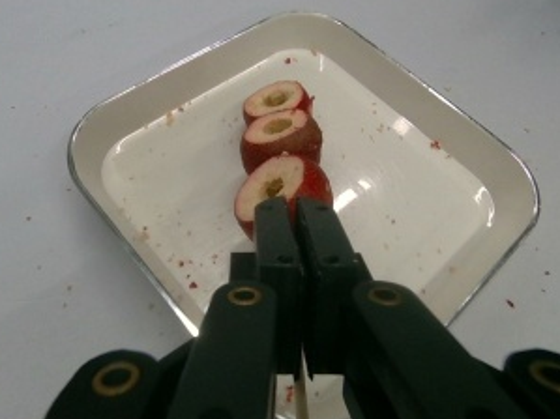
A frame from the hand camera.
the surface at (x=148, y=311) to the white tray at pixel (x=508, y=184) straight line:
158 millimeters
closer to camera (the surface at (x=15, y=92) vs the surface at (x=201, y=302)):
The surface at (x=201, y=302)
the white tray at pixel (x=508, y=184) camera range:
183 millimeters
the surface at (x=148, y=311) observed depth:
143 millimeters
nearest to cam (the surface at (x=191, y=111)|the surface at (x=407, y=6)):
The surface at (x=191, y=111)
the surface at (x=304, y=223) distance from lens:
92 millimeters
